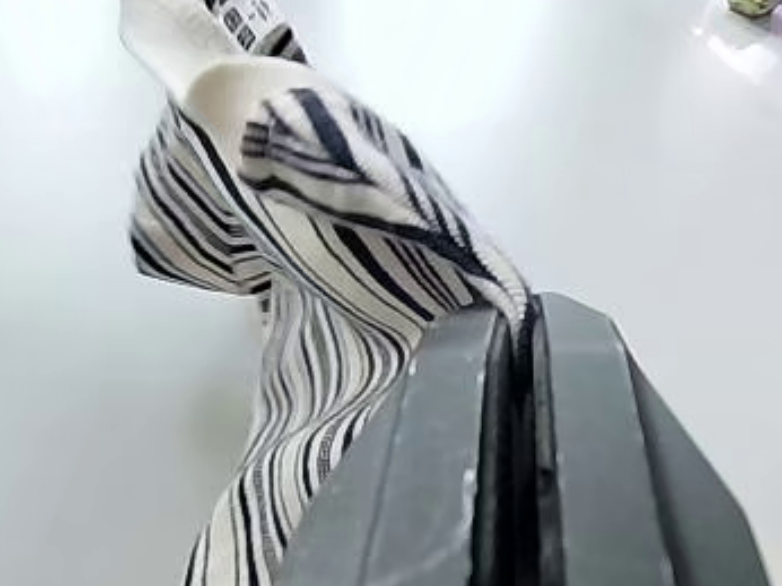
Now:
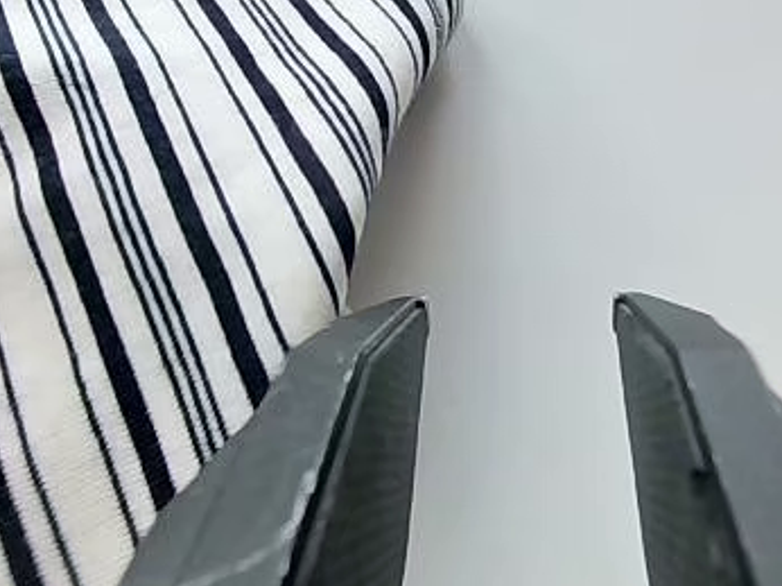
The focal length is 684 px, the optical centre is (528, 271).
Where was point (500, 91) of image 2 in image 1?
hidden
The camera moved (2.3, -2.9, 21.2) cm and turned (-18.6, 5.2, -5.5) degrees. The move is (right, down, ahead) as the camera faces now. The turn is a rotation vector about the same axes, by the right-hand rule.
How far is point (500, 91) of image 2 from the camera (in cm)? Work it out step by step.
In image 1: hidden, so can't triangulate
Depth ≈ 18.2 cm
